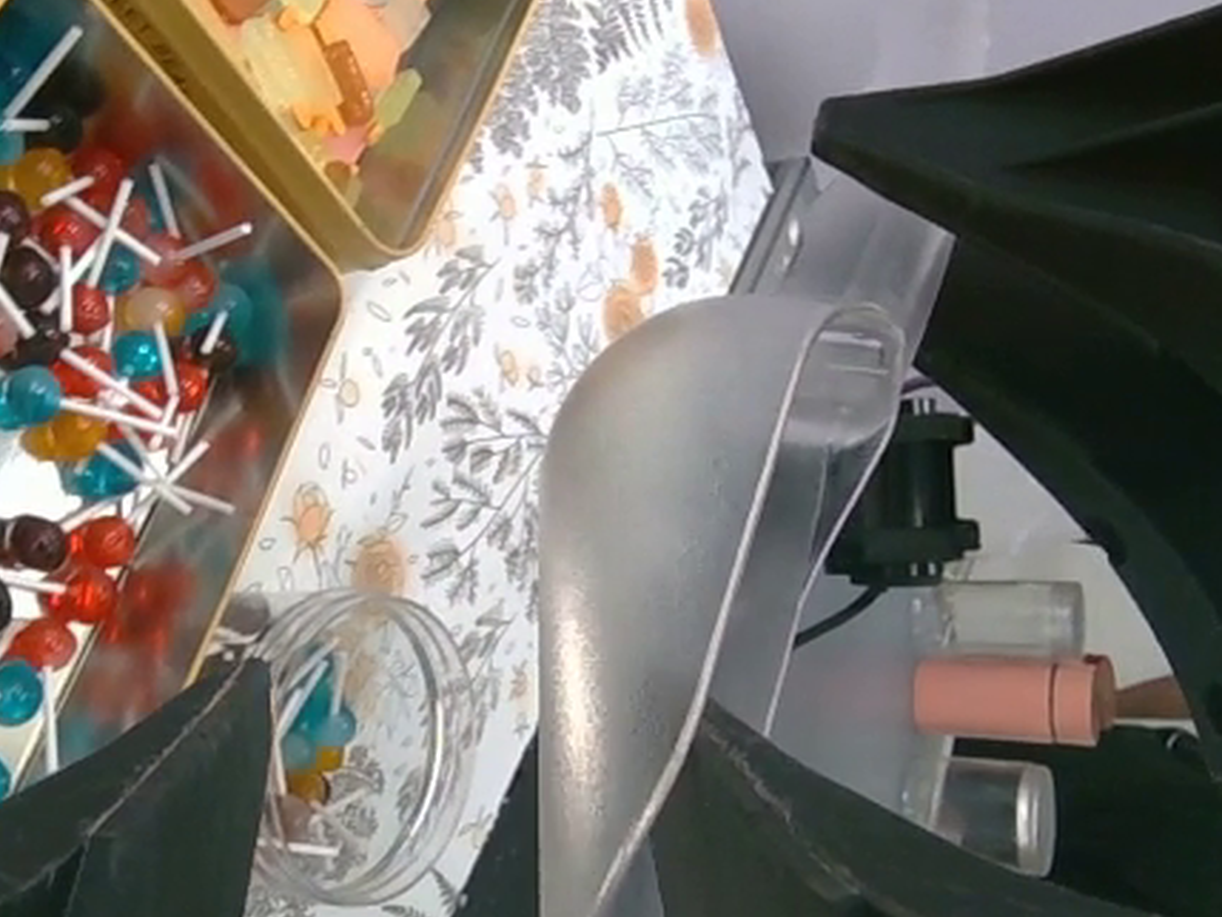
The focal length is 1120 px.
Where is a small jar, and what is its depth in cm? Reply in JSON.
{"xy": [371, 679], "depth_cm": 38.7}
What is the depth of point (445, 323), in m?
0.428
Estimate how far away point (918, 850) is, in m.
0.083
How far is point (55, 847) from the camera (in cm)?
8.1
